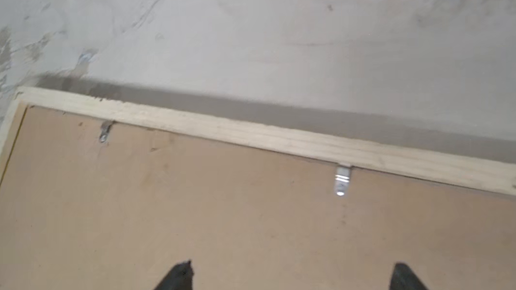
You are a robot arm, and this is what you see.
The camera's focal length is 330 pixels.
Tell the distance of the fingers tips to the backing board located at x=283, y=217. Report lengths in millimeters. 124 mm
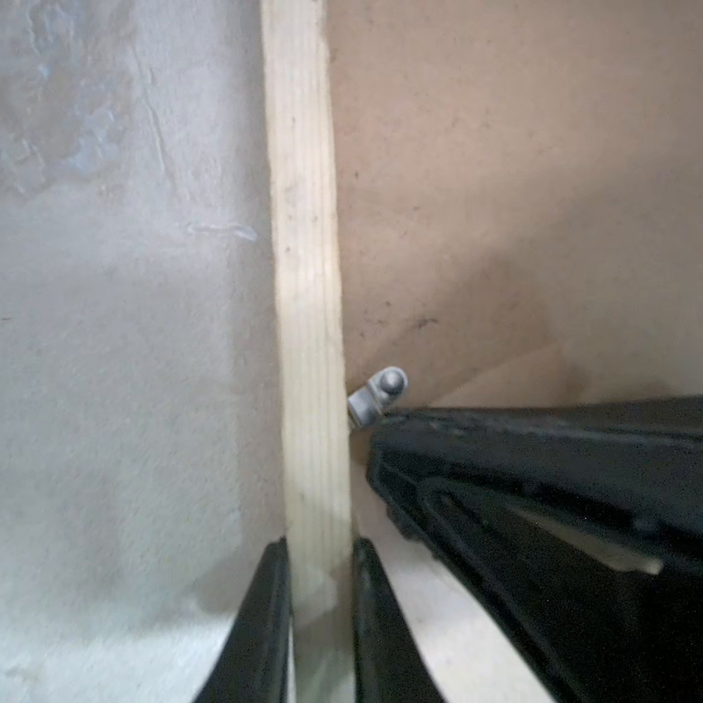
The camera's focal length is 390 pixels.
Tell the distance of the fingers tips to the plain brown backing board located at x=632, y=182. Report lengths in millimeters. 112 mm
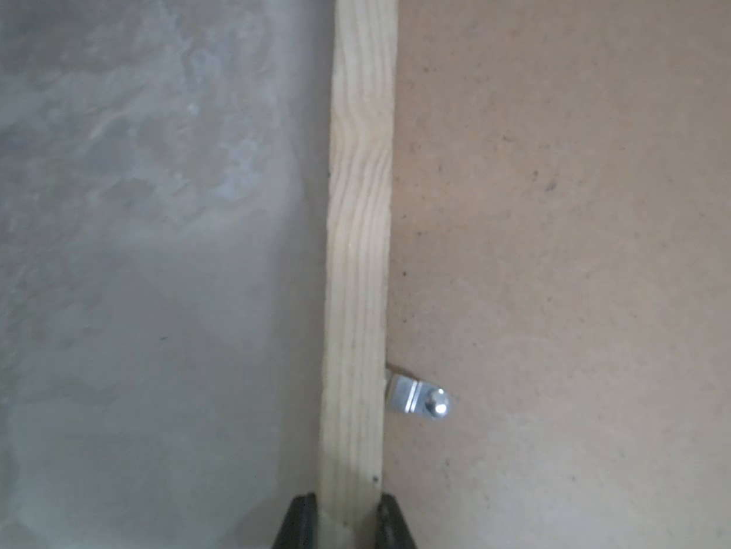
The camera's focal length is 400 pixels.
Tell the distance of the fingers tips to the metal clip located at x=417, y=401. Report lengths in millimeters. 33 mm
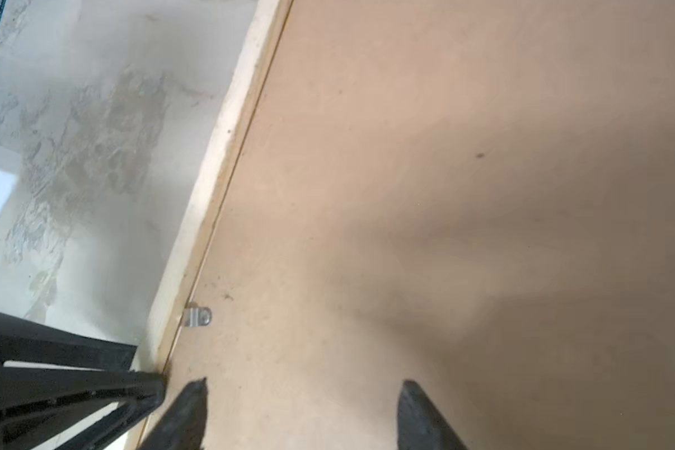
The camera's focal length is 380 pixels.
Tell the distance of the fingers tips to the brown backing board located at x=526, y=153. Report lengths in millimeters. 100 mm
